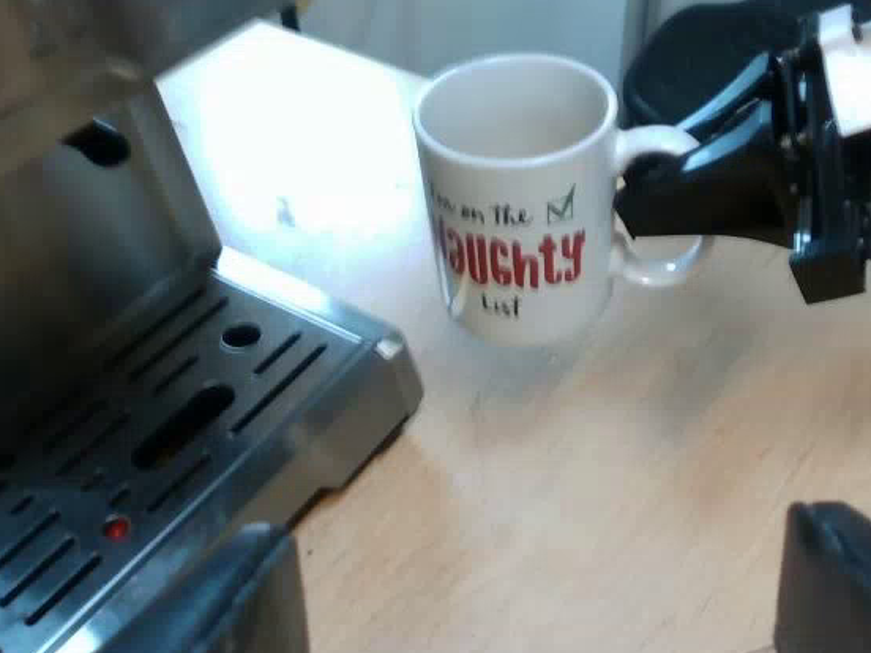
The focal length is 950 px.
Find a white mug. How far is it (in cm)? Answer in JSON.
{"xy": [513, 196], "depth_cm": 35.6}
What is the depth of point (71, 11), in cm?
26.5
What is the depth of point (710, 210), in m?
0.37
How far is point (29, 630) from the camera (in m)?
0.36
